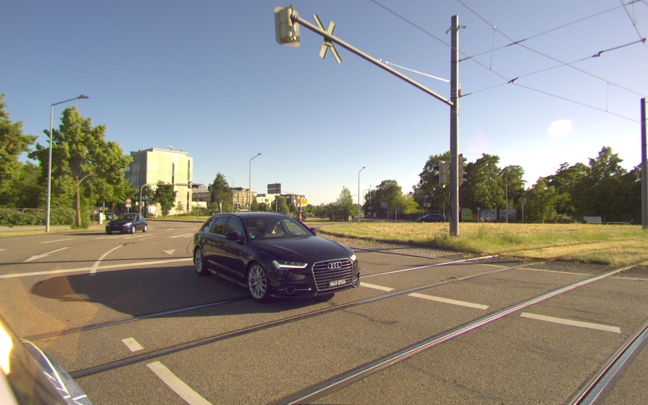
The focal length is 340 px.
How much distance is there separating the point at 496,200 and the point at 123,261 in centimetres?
8319

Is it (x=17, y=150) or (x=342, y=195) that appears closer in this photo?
(x=17, y=150)

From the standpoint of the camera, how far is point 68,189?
89.6 ft

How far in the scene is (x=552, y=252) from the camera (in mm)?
11916

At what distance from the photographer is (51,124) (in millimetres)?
25681

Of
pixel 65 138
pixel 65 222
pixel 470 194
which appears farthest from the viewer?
pixel 470 194

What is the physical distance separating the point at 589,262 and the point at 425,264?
442cm

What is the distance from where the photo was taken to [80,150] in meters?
30.7

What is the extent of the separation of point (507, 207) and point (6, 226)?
8936 centimetres

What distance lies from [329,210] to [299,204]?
32.3ft

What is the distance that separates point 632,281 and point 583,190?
63679mm

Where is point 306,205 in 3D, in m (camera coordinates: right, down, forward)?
(-2.48, 0.83, 66.28)

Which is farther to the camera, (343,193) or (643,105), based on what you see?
(343,193)

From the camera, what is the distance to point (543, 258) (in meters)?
10.8

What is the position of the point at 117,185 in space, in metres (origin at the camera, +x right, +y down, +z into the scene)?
(-19.66, -1.54, 32.93)

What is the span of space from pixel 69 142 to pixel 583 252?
35.7 m

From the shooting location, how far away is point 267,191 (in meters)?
41.2

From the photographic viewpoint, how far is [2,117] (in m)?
21.2

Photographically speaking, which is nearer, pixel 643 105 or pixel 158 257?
pixel 158 257

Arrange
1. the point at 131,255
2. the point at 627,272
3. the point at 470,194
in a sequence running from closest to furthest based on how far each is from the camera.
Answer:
the point at 627,272 → the point at 131,255 → the point at 470,194

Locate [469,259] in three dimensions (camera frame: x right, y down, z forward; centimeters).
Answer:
(491, 183, 1097)

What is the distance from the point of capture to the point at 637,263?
363 inches

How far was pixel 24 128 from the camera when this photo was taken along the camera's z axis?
69.0 feet
